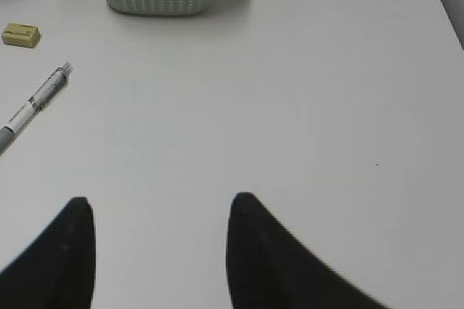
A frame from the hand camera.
Measuring sideways from the eraser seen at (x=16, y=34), which edge of the frame, right or left, could a ruler reach only in the longest distance? right
Suppose a hand presses on the camera-view right side of the eraser and shoves it sideways; will the eraser go away from the gripper or toward the gripper? away from the gripper
